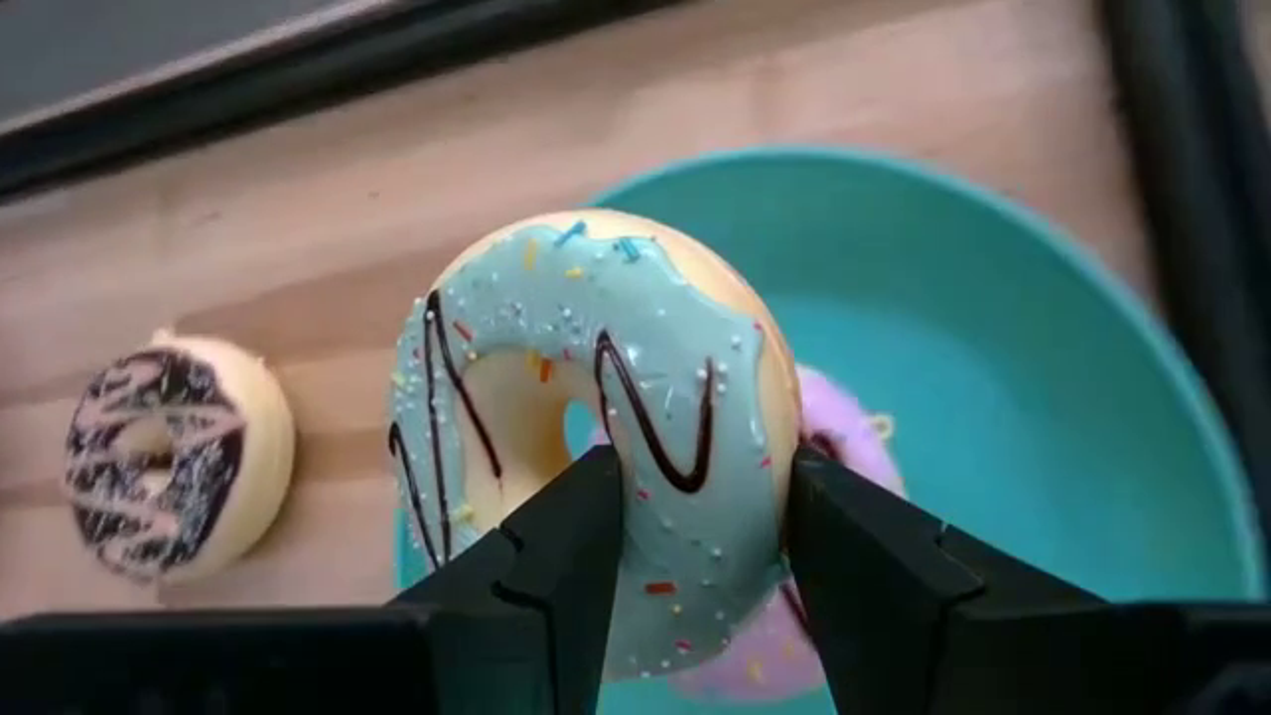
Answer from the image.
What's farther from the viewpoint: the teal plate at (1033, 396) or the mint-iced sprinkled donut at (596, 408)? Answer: teal plate
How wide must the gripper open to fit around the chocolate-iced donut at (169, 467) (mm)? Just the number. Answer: 80
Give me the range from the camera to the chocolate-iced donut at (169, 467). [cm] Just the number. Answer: 21.3
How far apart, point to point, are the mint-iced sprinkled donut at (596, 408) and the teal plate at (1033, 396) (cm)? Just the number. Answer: 11.4
